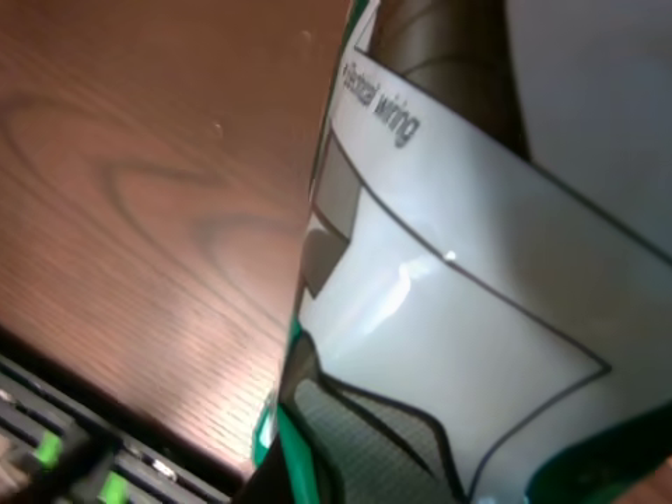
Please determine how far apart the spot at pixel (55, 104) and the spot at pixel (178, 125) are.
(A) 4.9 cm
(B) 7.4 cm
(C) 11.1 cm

(C)

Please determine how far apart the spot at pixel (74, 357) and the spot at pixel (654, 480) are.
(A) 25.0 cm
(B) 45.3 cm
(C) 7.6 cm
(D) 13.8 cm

(B)

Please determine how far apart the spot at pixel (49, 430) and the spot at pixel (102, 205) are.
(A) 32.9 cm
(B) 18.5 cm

(B)

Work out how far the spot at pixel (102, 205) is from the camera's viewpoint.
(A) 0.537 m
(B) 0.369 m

(B)

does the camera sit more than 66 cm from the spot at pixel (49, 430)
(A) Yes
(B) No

(B)

